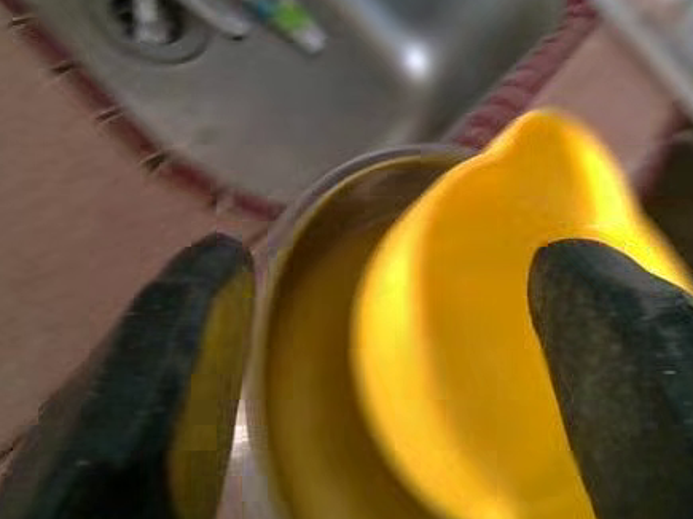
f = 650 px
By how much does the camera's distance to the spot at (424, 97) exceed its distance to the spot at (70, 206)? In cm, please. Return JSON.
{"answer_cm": 28}
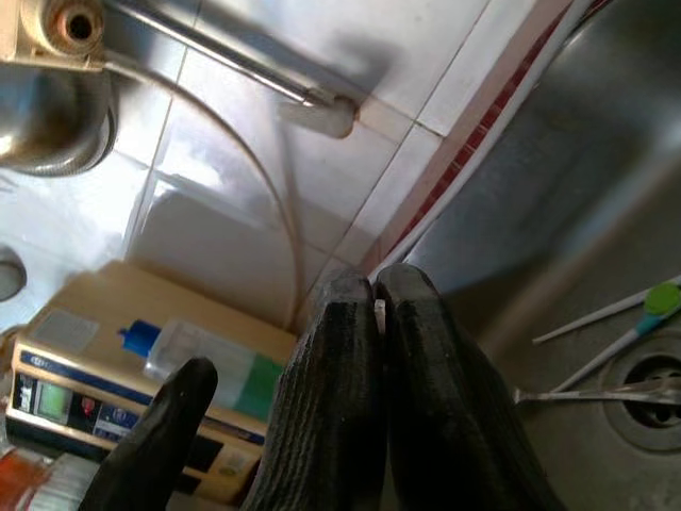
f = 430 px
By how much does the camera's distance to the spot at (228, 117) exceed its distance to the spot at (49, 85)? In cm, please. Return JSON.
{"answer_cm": 10}
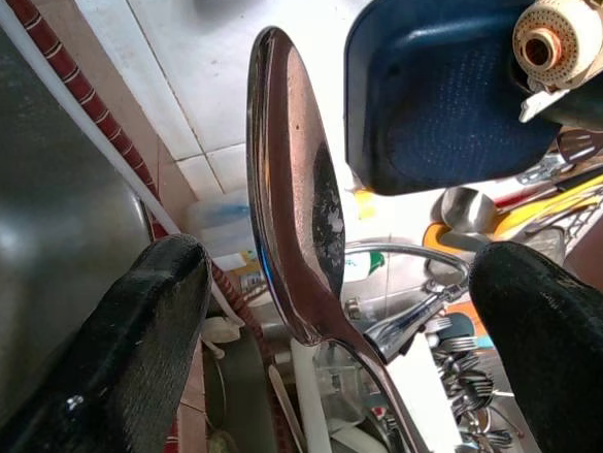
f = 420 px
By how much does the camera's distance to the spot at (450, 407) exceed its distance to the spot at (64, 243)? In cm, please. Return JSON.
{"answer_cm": 31}
